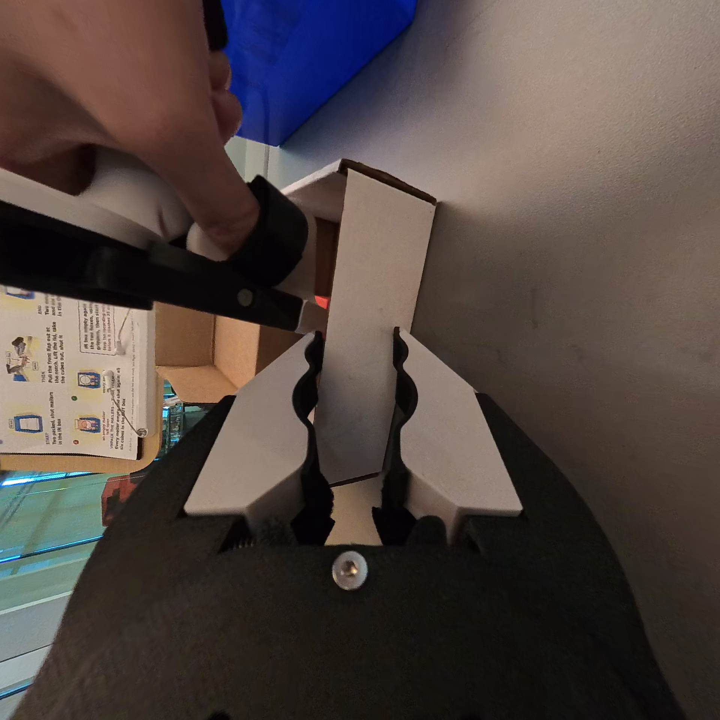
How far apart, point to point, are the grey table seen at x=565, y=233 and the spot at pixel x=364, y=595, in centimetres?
11.6 centimetres
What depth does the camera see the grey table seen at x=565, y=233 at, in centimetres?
10.0 centimetres
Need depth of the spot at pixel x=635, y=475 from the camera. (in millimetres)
83 millimetres
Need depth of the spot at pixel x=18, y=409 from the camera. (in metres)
0.393 metres
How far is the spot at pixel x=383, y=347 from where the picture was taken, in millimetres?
148 millimetres
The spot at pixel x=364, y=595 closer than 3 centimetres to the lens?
no
